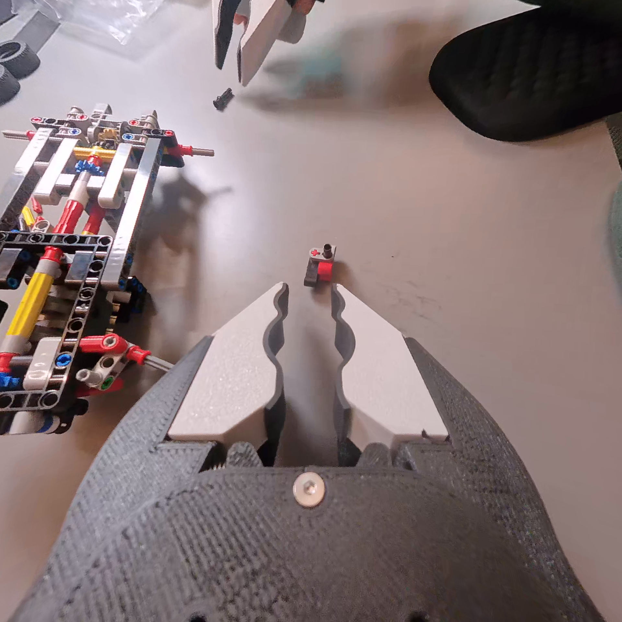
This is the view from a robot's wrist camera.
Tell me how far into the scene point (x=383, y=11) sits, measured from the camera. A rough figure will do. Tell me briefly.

Depth: 28 cm.

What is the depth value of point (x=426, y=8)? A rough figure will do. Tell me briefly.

It's roughly 28 cm from the lens.

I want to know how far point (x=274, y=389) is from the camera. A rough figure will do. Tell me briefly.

Somewhere near 7 cm.

